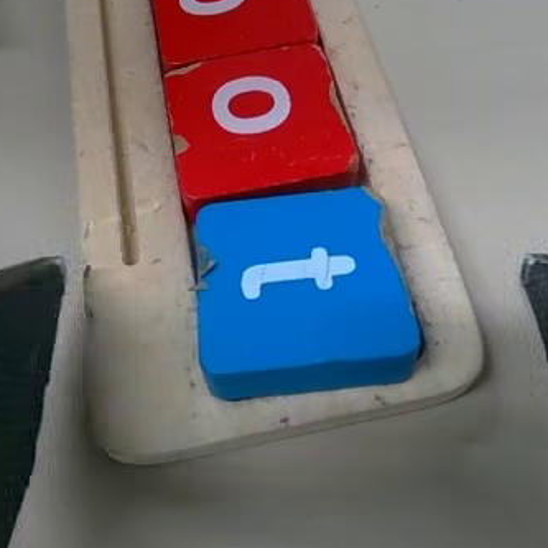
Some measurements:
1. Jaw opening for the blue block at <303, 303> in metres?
0.03m
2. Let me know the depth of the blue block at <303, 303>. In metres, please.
0.10m
